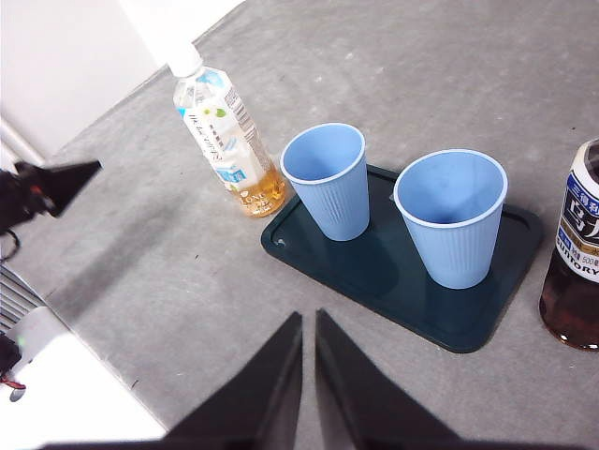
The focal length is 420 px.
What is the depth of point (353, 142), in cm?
41.0
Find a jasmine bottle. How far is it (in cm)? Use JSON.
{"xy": [225, 131], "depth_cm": 44.1}
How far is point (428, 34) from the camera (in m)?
0.67
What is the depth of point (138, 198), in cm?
63.5
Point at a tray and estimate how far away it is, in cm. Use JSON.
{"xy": [412, 272], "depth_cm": 41.0}
